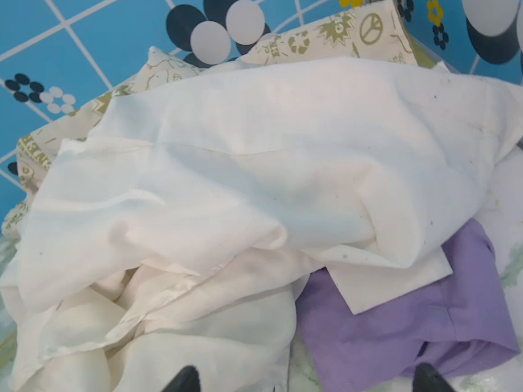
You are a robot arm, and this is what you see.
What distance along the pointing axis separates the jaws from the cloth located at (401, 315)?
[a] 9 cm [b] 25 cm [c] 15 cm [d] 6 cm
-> a
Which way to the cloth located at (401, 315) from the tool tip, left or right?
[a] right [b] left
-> a
